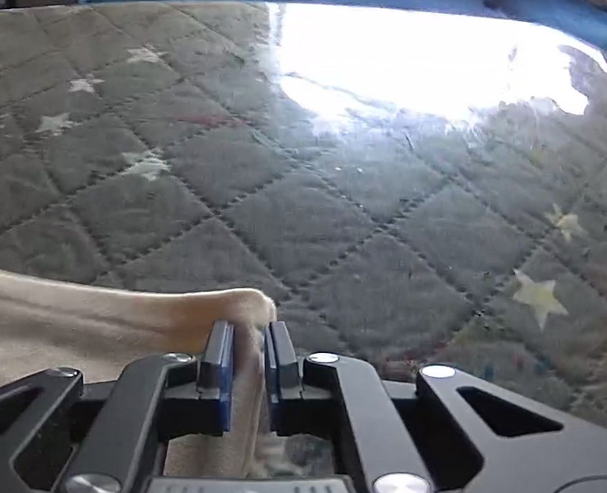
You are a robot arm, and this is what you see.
- Which is closer to the camera if you compare pixel <94, 230> and pixel <421, 77>?
- Pixel <94, 230>.
- Distance to pixel <530, 216> exceeds distance to pixel <559, 328> by how much?
- 43 millimetres.
- what depth is pixel <429, 4> at
- 1255 millimetres.
- What depth would a depth sensor at the camera report for pixel <232, 35>?
- 349 millimetres.
- Distance of pixel <160, 75> from camera < 600 millimetres? True or false?
- True.
